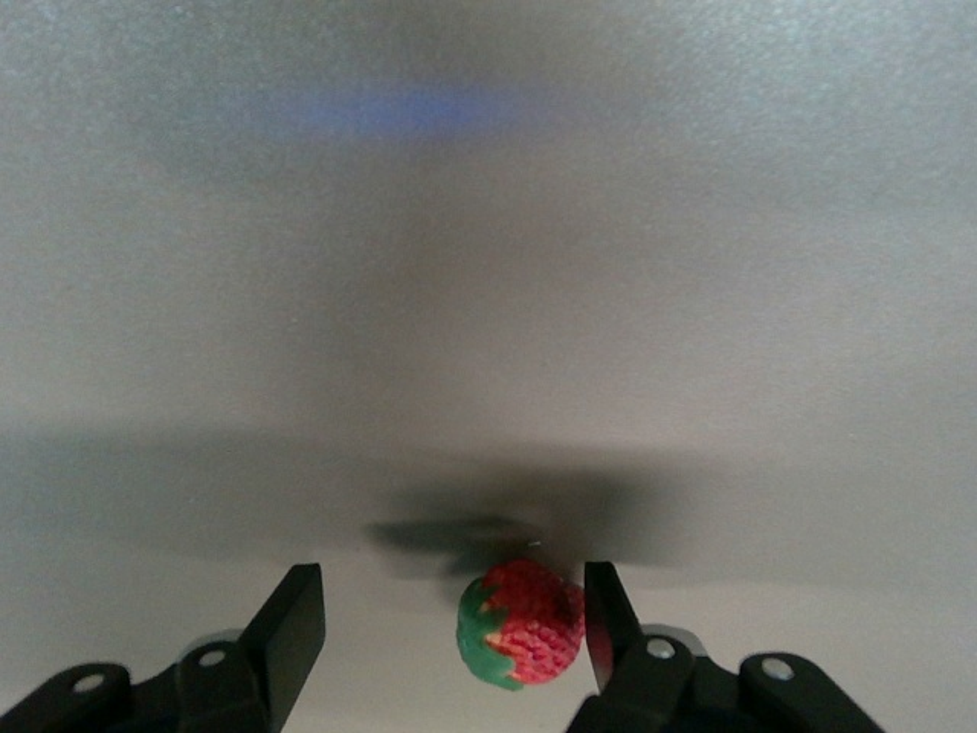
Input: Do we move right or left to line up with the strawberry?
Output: right
